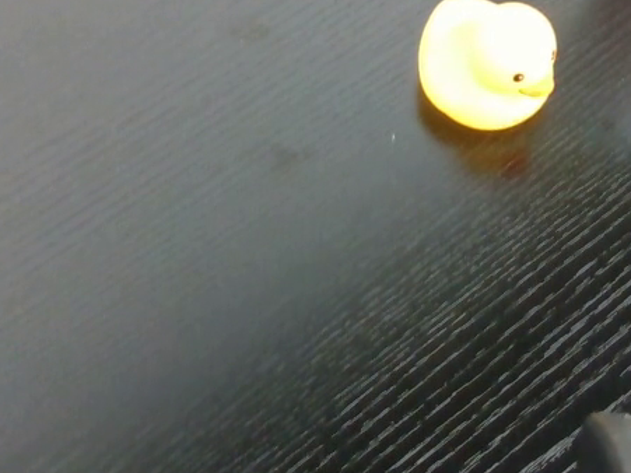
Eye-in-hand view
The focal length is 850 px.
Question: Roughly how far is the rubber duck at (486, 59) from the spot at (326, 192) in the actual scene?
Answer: 0.07 m

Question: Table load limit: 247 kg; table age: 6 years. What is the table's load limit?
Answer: 247 kg

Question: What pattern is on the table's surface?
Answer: Woodgrain

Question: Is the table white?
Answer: No, it's black.

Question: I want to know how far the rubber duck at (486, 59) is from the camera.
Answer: 0.29 m

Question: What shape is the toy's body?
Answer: It is rounded, like a small duck.

